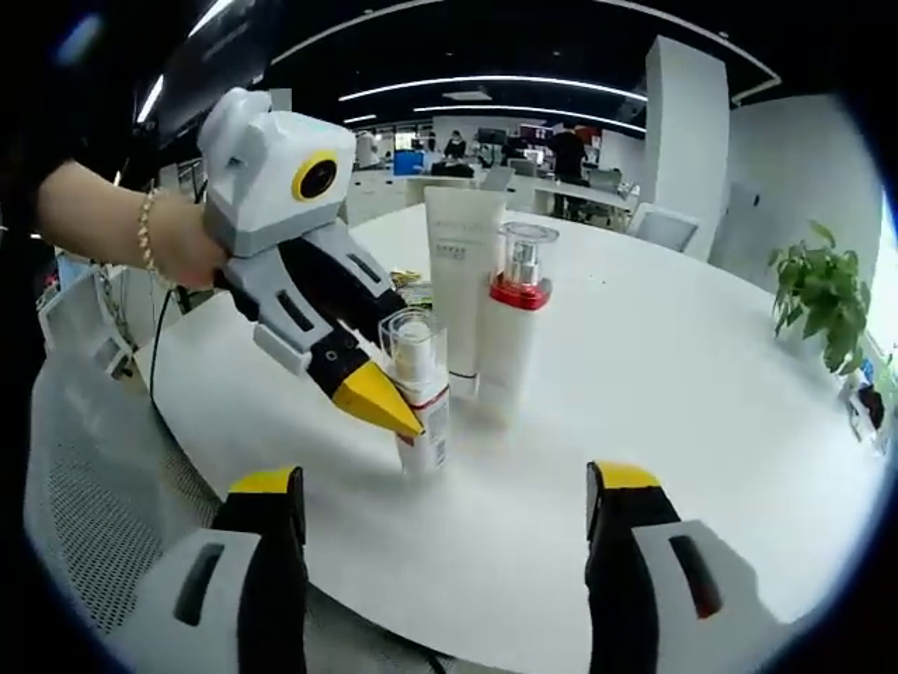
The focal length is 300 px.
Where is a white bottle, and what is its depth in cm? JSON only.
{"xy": [515, 305], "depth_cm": 18.8}
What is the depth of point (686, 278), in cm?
60.1
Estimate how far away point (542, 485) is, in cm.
20.4
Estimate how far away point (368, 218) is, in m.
2.801
